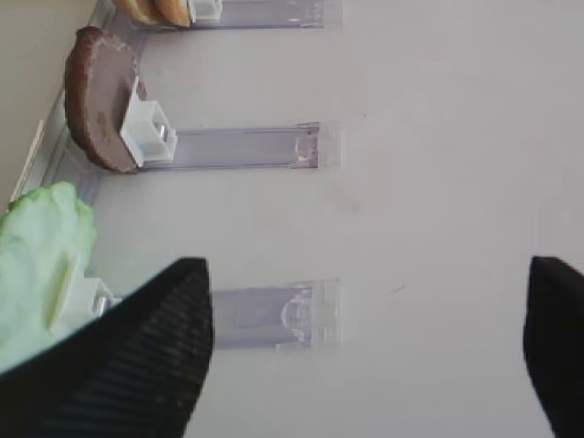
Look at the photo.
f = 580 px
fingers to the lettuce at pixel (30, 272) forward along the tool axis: 13.1 cm
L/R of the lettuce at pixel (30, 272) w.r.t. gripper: Left
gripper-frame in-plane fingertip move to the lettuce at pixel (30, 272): 15.6 cm to the left and 7.3 cm down
